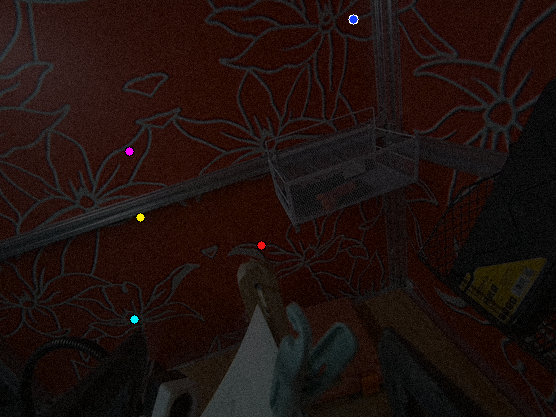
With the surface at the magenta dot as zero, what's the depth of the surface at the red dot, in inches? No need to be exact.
about 6 inches
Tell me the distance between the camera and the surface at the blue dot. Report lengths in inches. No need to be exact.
about 20 inches
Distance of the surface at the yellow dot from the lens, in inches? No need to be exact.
about 21 inches
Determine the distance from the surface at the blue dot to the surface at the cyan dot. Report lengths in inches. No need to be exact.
about 33 inches
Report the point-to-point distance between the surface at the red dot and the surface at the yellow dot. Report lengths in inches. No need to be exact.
about 11 inches
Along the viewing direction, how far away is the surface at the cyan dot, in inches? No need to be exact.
about 25 inches
